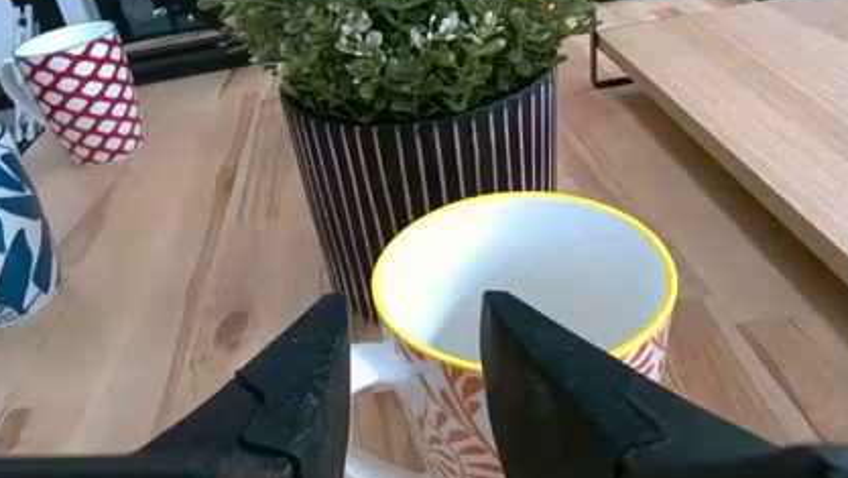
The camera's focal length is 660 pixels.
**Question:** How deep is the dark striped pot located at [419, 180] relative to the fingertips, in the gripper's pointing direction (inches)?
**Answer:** about 6.6 inches

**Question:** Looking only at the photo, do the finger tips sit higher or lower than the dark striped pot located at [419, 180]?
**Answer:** lower

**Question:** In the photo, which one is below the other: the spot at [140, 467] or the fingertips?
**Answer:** the spot at [140, 467]

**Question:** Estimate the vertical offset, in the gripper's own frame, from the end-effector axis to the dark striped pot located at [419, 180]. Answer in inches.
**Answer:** 1.2 inches down

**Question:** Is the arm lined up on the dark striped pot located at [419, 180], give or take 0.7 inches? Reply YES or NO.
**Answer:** NO

